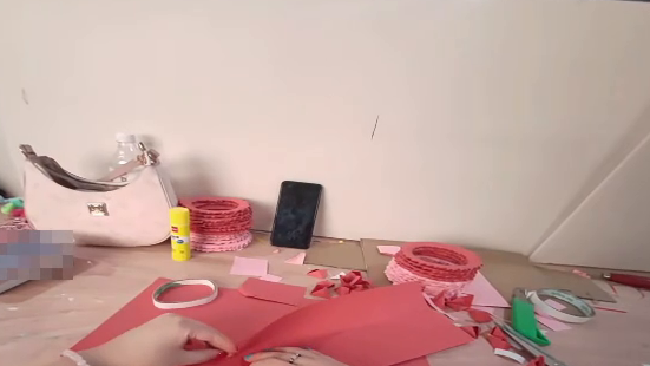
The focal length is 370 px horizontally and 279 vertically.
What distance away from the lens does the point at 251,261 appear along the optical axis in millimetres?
598

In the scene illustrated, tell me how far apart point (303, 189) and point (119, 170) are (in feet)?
1.069

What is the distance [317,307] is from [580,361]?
1.103 feet

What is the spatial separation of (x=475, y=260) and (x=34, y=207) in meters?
0.705

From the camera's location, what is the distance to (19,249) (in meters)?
0.474

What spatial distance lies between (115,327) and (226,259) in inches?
10.01

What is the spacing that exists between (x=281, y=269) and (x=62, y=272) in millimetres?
340

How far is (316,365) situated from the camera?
0.291 meters

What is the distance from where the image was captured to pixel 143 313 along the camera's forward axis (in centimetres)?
39.4

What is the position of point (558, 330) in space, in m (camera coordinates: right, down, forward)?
(0.326, 0.269, 0.501)

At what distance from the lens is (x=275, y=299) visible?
1.535 feet

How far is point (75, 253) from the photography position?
544mm

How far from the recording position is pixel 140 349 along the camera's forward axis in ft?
0.853

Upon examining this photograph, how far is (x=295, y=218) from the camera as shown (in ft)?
2.307

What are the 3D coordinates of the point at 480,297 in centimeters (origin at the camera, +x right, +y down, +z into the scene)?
(24.2, 23.1, 56.4)

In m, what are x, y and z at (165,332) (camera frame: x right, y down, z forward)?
(-0.140, 0.168, 0.279)

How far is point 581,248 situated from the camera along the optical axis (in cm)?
77.2

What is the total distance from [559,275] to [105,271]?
799mm
